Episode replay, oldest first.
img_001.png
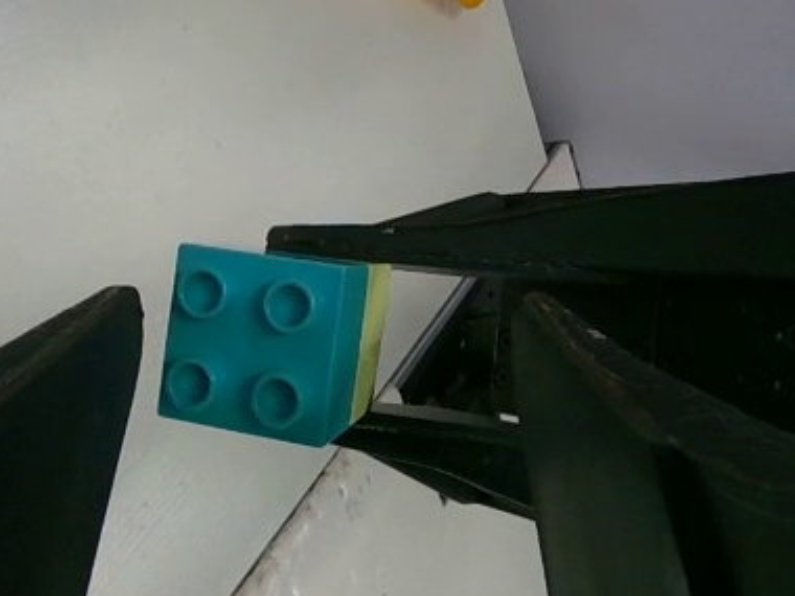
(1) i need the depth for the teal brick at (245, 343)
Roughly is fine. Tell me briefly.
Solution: 5 inches, roughly.
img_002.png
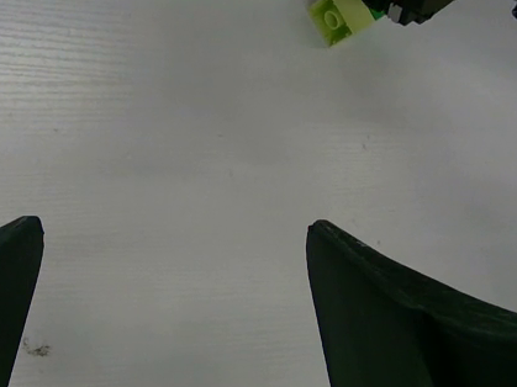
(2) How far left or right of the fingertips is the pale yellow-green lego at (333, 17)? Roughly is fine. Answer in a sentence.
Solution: My estimate is 4 inches right.
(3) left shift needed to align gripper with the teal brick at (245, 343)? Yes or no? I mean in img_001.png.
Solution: yes
